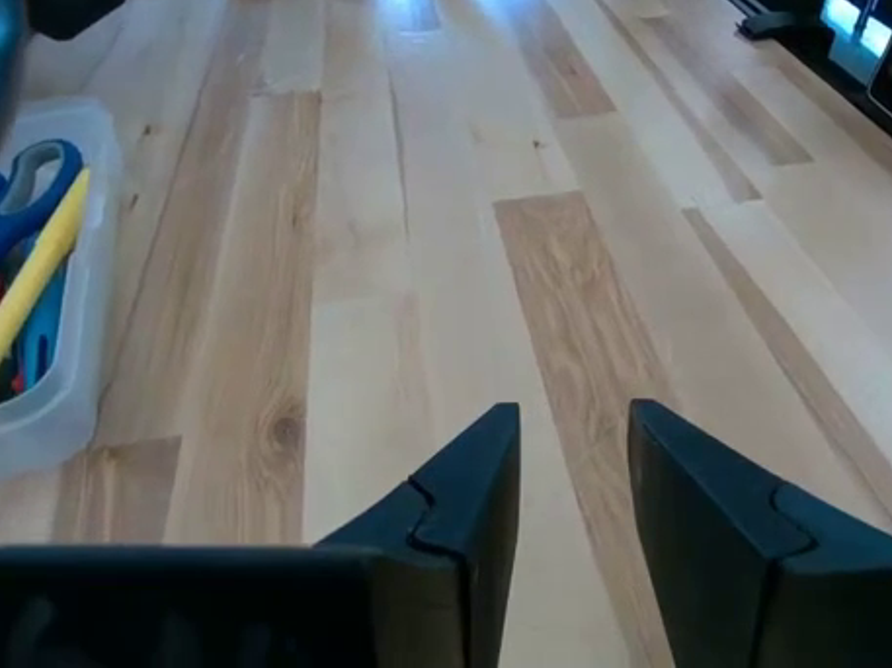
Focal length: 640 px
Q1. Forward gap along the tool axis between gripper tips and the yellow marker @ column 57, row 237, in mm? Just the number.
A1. 158

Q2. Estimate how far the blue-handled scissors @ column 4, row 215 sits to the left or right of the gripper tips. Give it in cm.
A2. 23.6 to the left

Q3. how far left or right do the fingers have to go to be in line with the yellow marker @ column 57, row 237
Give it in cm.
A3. 20.2 to the left

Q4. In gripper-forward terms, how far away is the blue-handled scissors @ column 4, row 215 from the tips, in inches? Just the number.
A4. 6.9

